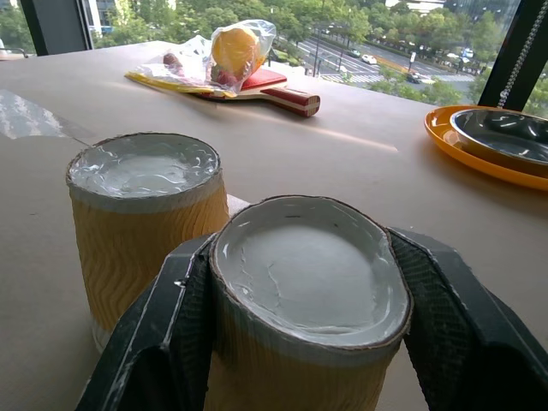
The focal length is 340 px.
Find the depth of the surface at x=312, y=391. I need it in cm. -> About 7.0cm
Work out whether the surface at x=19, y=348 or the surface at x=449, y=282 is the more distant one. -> The surface at x=19, y=348
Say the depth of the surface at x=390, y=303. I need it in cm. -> About 7.5cm
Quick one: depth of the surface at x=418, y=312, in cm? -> About 7.8cm
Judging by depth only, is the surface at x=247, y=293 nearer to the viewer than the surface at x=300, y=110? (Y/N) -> Y
